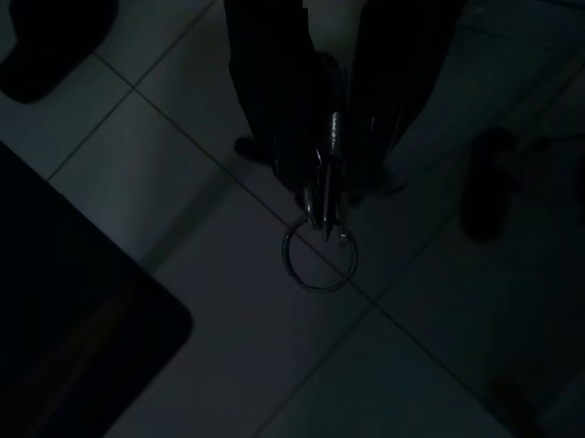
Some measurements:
Compute the depth of the spot at pixel x=161, y=64 in camera coordinates. (in centimetres)
67.0
The spot at pixel x=167, y=56: less than 100 cm from camera? Yes or no?
yes
What distance is the spot at pixel x=392, y=330 from the camera at, in centimetres?
59.5
The spot at pixel x=138, y=67 — depth, in centimetres?
67.4
How much distance lies between the spot at pixel x=119, y=102 and the spot at pixel x=138, y=67, point to point, in centimetres?
7.3
does the spot at pixel x=119, y=102 exceed 200 cm in distance from the camera
Yes or no?
no
The spot at pixel x=203, y=154 is how far from the camera, in centimetres?
64.2
distance camera the spot at pixel x=392, y=292
(in centimetres)
59.3
